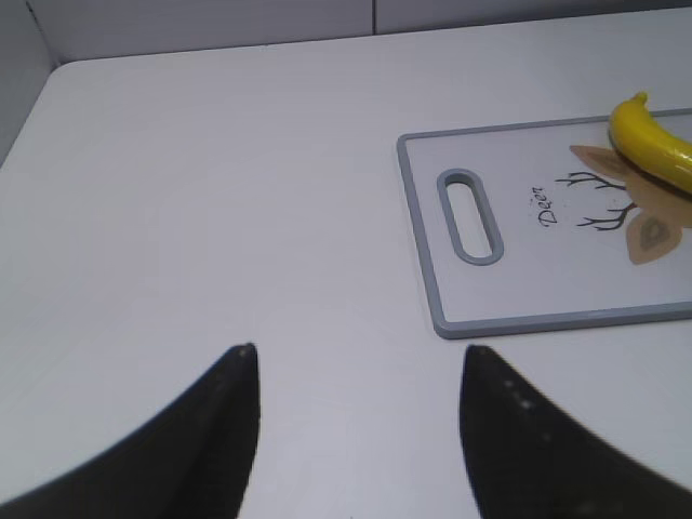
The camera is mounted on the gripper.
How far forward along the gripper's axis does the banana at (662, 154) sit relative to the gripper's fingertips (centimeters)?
34.6
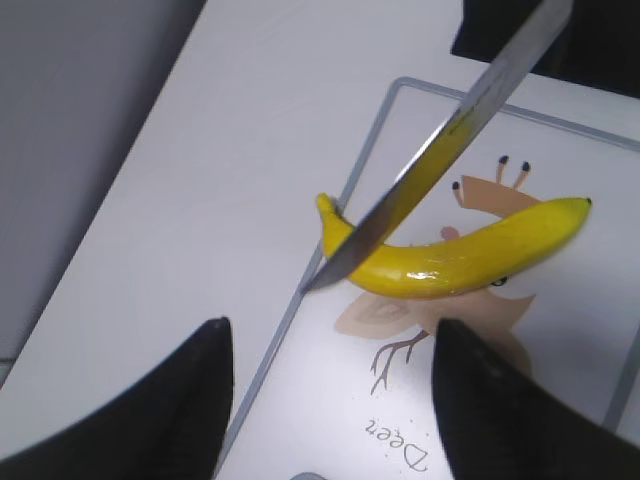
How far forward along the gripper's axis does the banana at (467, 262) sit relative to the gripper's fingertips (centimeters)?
18.6
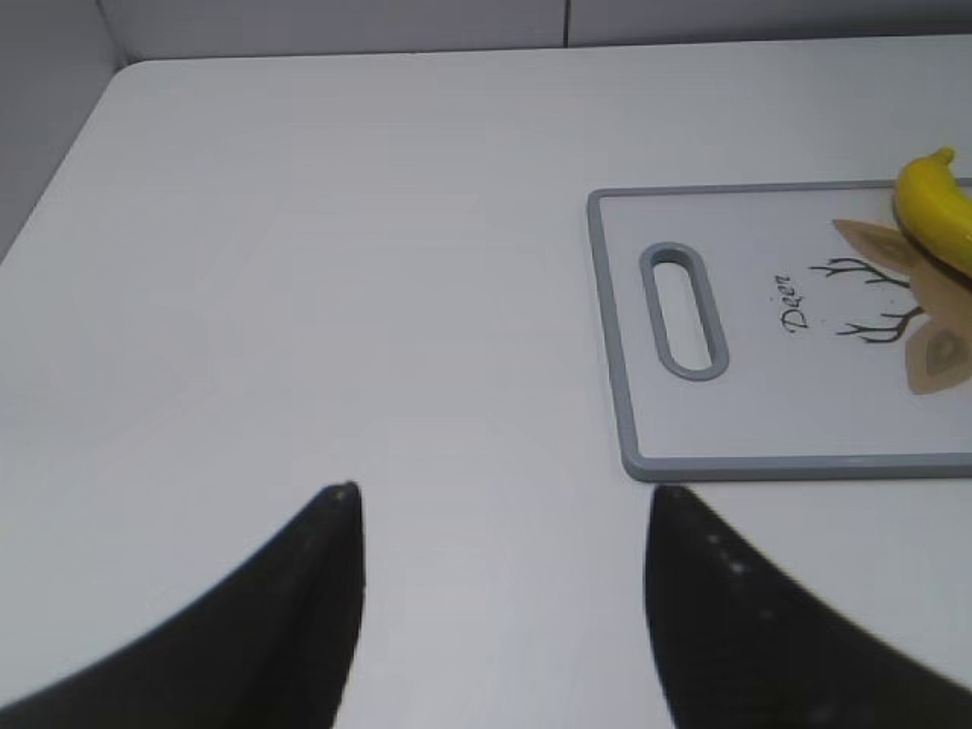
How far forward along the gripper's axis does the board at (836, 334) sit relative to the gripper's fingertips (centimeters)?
30.5
